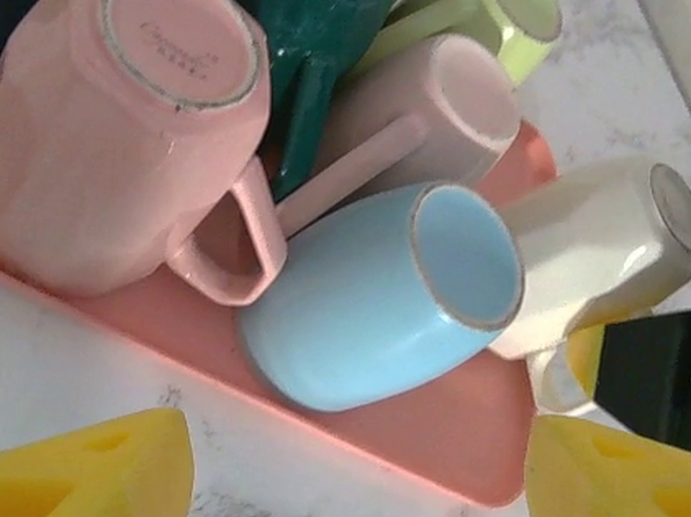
In standard pixel coordinates, does the handle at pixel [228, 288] have a larger x-coordinate than the light blue mug at pixel [406, 280]?
=> No
Scanning the image column by column from left to right, which do you reach first, the handle or the light blue mug at pixel [406, 280]?
=> The handle
Turned upside down by a half turn, would the image show the pale pink ceramic mug at pixel [121, 116] in its left half?
=> No
If a depth map placed the handle at the distance where the pale pink ceramic mug at pixel [121, 116] really is, would the mapped distance for the handle be too low or too high?
=> Too low
If someone wants to set a spoon beside the pale pink ceramic mug at pixel [121, 116] on the side opposite the gripper, which side, left or right, in the camera's view should they use?
=> Left
Of the left or right border of the picture, which does the pink tray at pixel [452, 432] sit away from?
=> Left
